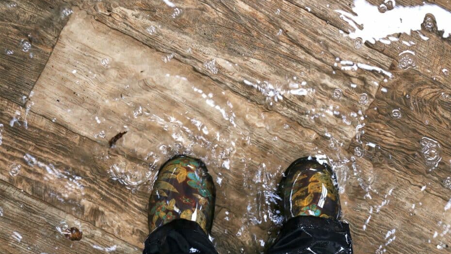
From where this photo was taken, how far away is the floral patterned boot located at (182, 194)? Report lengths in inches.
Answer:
The floral patterned boot located at (182, 194) sits about 30.0 inches away.
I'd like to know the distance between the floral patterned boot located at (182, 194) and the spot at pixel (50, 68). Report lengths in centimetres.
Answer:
Approximately 29.7 centimetres.
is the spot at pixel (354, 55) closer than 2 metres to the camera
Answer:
yes
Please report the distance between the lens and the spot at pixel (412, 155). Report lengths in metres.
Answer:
It's about 0.793 metres away.
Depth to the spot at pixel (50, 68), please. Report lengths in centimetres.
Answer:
Depth: 77.5 centimetres.
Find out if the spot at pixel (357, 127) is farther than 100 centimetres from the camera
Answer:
no
